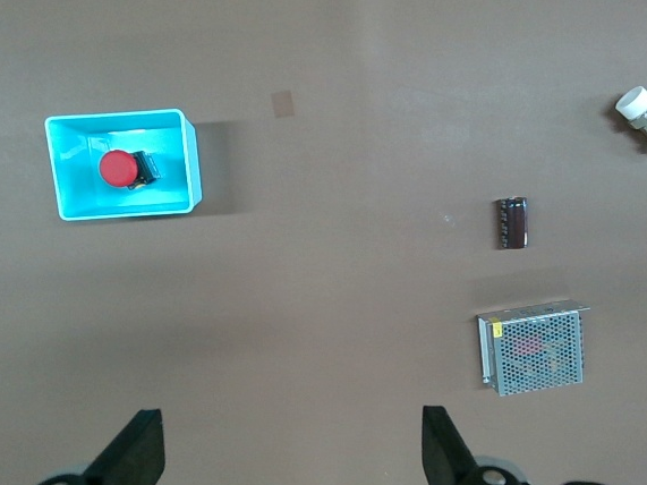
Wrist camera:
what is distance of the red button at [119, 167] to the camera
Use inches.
18.0
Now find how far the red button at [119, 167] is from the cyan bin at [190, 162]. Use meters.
0.072
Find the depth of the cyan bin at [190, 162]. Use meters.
0.483
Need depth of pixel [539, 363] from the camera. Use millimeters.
549
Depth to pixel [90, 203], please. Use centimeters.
51.9
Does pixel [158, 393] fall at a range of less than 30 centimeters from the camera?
no
